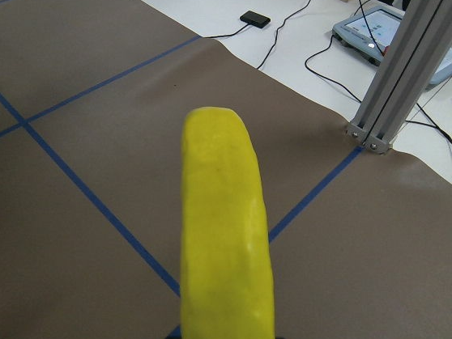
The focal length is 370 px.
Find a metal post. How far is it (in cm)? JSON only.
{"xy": [418, 48], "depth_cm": 47.4}
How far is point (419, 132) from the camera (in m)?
0.787
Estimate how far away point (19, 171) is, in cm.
53.1
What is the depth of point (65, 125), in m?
0.604
